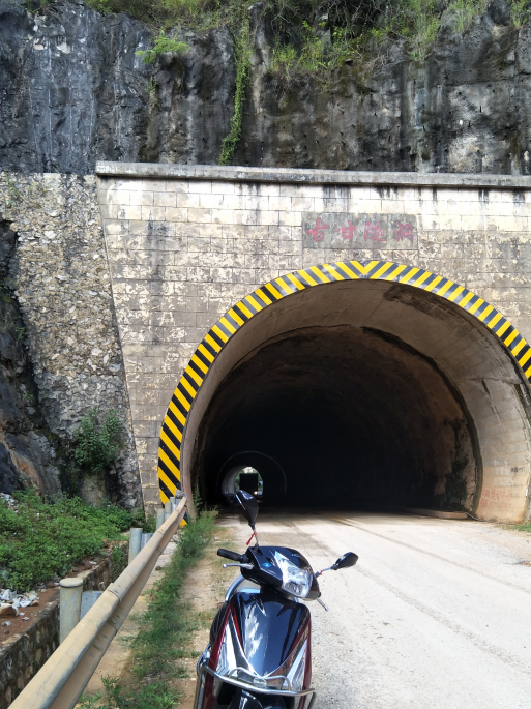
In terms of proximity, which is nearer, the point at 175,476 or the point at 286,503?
the point at 175,476

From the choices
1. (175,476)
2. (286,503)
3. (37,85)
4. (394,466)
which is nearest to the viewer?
(175,476)

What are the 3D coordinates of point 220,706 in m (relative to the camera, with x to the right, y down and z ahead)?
(-0.18, 1.40, 2.47)

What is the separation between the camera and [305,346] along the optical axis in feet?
48.9

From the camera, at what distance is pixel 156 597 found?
472cm

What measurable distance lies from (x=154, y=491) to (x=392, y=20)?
10943mm

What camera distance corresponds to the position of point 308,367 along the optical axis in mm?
17155

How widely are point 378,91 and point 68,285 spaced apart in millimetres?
7109

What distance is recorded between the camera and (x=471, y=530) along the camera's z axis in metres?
9.74

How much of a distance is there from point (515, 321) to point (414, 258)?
1.99 metres

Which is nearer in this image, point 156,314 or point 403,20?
point 156,314

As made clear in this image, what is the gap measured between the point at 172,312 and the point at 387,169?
5227 mm

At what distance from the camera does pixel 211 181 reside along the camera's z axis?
10378 mm

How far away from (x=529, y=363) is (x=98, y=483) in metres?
7.12

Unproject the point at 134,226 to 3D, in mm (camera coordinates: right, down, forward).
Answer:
(-2081, -2032, 10134)

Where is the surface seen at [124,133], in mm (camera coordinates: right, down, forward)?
(-2551, -4017, 11664)

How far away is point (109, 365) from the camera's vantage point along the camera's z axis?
972 centimetres

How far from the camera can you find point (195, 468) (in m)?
14.1

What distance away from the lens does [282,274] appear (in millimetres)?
10250

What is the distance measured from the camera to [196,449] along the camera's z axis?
13245mm

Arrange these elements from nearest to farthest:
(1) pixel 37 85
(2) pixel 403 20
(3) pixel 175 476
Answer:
(3) pixel 175 476
(1) pixel 37 85
(2) pixel 403 20

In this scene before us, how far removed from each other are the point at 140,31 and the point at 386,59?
481cm

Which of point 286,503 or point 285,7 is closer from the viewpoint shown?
point 285,7
